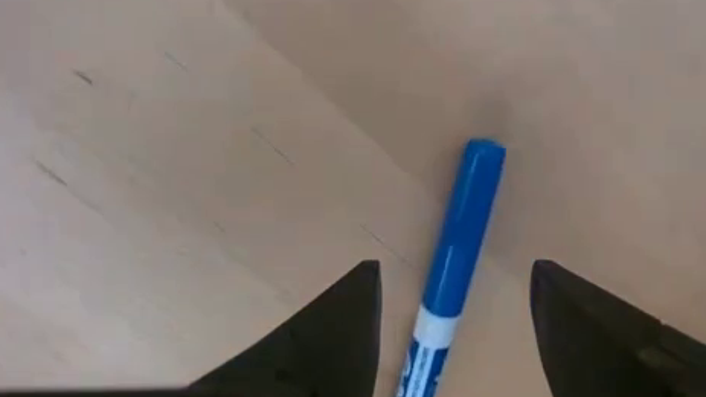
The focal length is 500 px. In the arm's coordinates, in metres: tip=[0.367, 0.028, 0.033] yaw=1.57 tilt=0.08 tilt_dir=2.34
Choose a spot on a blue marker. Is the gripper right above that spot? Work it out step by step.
Blue marker: pixel (452, 258)
Spot straight below the gripper: (458, 262)
Offset right in the image ~ -0.002 m
Offset up in the image ~ 0.001 m
Image right, in the arm's axes = (cos(yaw), sin(yaw)) = (cos(1.57), sin(1.57)) = (0.001, 1.000)
Image up, in the arm's axes = (-sin(yaw), cos(yaw)) = (-1.000, 0.001)
Move = offset right * image right + offset up * image up = -0.002 * (0.001, 1.000) + 0.001 * (-1.000, 0.001) = (-0.001, -0.002) m
Goal = tip + move = (0.367, 0.028) + (-0.001, -0.002) = (0.366, 0.026) m
Distance to move = sqrt((-0.001)**2 + (-0.002)**2) = 0.002 m
Lined up (within 0.02 m)? 0.002 < 0.02, so yes
